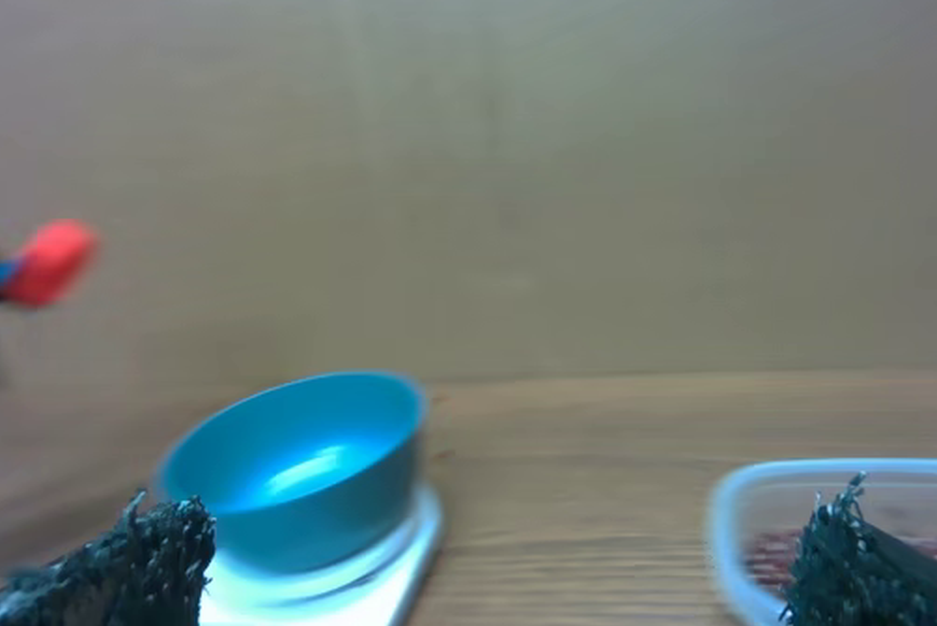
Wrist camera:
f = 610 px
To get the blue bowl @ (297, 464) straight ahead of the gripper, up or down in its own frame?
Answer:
Down.
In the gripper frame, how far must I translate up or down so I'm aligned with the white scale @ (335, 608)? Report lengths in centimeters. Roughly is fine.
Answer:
23 cm down.
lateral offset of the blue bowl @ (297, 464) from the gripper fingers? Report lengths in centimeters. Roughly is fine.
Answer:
17 cm left.
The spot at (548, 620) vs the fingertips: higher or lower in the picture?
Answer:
Lower.
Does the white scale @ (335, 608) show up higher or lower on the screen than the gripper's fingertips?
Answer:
Lower.
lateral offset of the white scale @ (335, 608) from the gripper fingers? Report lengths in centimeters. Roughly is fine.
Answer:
10 cm left.
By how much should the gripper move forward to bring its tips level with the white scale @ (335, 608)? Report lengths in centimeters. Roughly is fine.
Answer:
17 cm.
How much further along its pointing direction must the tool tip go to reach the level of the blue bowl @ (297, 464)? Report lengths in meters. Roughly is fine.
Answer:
0.30 m.
